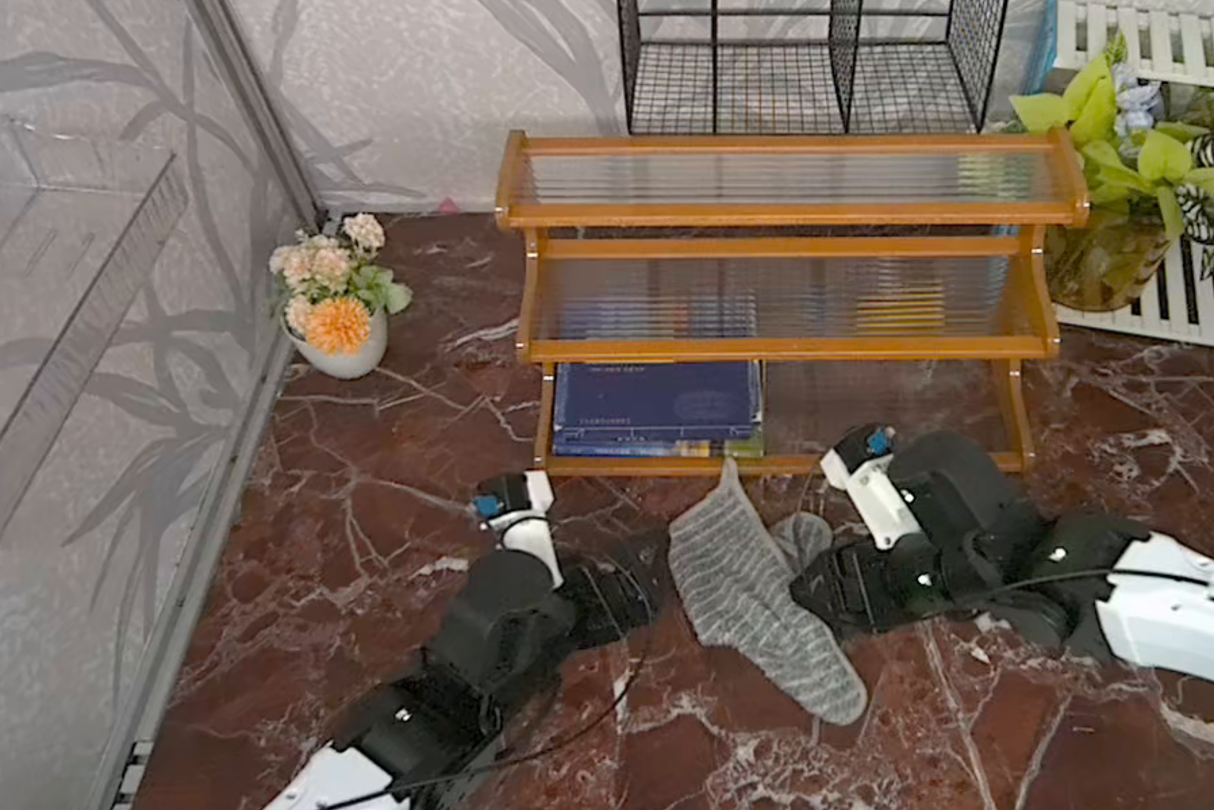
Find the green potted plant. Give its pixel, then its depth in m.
(1156, 179), 0.924 m
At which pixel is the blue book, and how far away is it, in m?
(714, 411), 0.995 m
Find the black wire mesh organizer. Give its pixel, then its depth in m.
(737, 20), 1.073 m
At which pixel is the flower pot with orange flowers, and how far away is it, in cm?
(337, 300), 99.5 cm
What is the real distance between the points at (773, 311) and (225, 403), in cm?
61.3
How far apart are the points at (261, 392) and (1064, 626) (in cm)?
90.0
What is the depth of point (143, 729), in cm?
87.8
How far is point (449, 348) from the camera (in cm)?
110.3
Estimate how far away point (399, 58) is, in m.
1.106
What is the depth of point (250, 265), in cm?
113.8
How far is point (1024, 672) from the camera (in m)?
0.877
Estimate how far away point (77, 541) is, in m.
0.852
